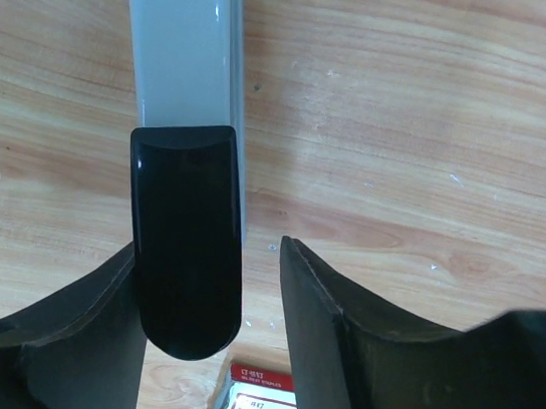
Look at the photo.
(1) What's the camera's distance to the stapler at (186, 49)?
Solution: 0.107 meters
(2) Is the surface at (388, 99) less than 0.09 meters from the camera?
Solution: No
